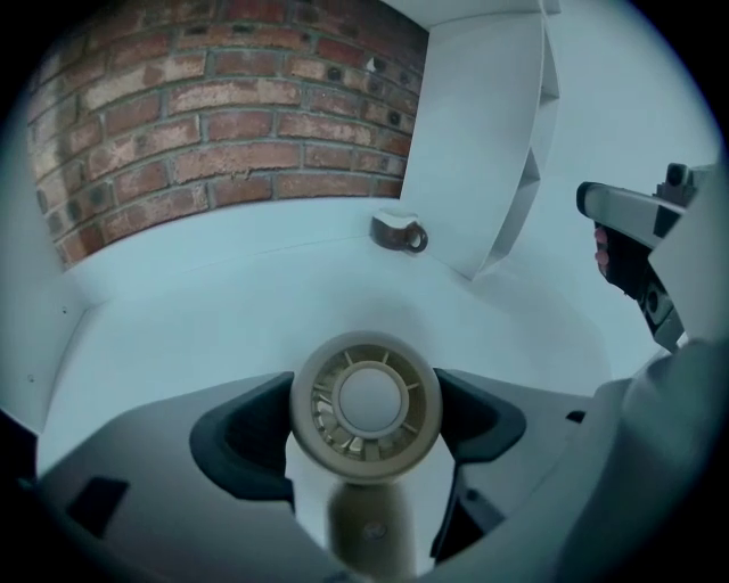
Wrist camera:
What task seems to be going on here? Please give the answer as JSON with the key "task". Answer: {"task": "holding or moving a round beige object with a gripper above a white surface"}
The spot at pixel (239, 366) is how far from the camera? Answer: About 5.6 inches
Does the camera see the spot @ (366, 404) from a shorter distance than the spot at pixel (498, 341)? Yes or no? Answer: Yes
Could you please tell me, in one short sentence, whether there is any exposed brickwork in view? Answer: Yes, there is exposed brickwork in view.
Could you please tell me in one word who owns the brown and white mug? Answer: Unknown
